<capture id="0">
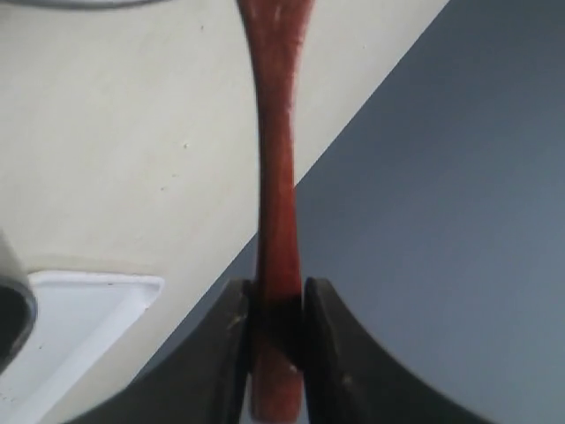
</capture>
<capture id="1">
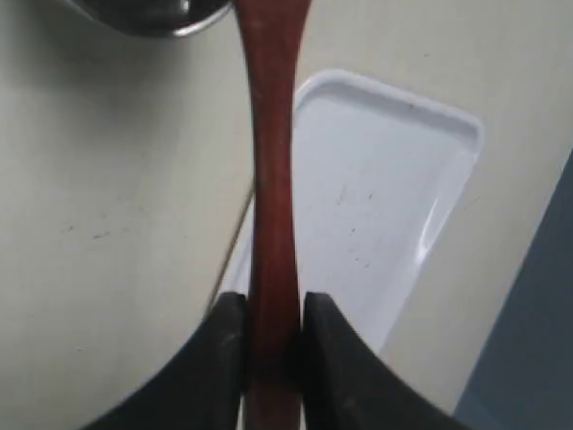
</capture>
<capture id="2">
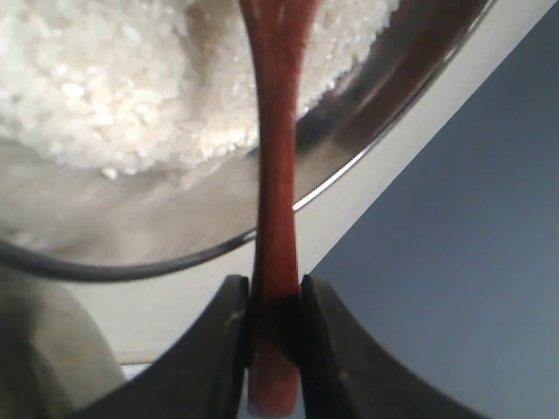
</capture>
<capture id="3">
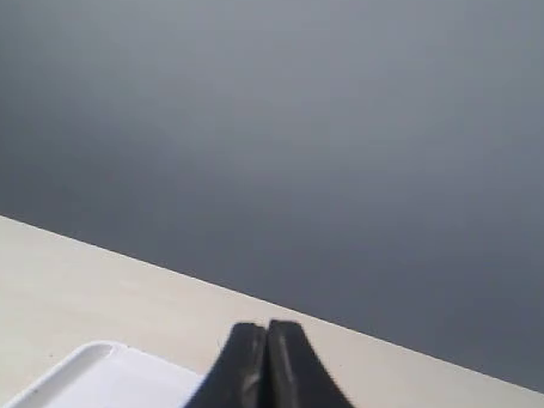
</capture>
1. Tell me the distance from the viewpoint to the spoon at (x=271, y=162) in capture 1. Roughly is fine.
Around 10 cm
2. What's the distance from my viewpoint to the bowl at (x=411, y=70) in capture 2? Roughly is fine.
Around 13 cm
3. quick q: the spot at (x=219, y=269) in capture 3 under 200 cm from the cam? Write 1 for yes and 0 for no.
1
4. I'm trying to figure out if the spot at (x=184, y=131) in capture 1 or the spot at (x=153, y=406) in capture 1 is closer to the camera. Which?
The spot at (x=153, y=406) in capture 1
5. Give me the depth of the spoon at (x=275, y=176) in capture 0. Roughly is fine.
Around 10 cm
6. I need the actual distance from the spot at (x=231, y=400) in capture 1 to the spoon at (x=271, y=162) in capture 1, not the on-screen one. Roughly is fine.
Around 5 cm
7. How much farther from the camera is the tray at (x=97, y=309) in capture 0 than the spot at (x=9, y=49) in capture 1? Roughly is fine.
14 cm
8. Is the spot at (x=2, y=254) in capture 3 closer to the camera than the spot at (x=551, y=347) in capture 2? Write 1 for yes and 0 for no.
0
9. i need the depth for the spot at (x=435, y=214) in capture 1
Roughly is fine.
Around 38 cm
